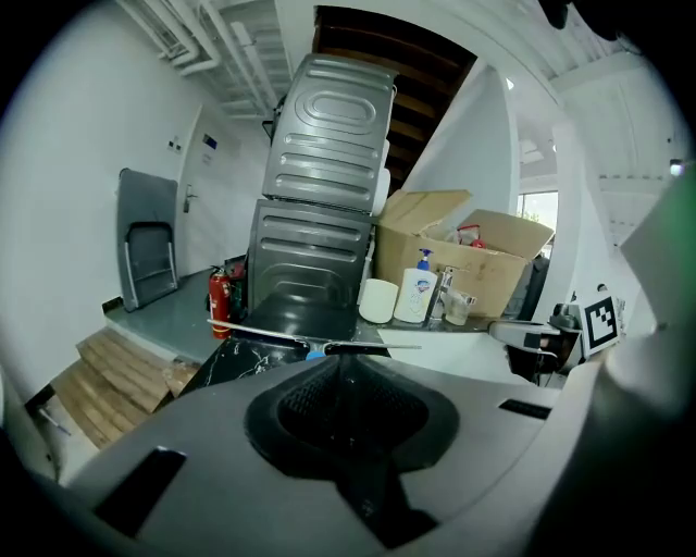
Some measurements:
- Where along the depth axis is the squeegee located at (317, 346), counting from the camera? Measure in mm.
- Relative to the camera, the squeegee located at (317, 346) sits at a depth of 259 millimetres.
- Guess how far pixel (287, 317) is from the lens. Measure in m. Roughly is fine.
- The distance between the lens and pixel (287, 317) is 0.34 metres.
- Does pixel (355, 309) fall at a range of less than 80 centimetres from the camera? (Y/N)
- Y.
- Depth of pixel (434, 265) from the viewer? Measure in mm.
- The estimated depth of pixel (434, 265) from the camera is 494 millimetres.
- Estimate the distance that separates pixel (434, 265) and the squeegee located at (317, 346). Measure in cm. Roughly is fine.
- The Euclidean distance from pixel (434, 265) to the squeegee located at (317, 346) measures 43 centimetres.
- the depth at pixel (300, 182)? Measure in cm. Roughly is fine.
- The depth of pixel (300, 182) is 61 centimetres.
